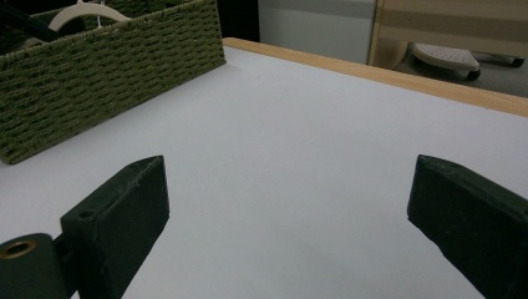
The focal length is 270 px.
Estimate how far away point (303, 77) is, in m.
0.458
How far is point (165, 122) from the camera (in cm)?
38.6
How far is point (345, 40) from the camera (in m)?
1.478
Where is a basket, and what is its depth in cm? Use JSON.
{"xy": [112, 80], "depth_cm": 39.2}
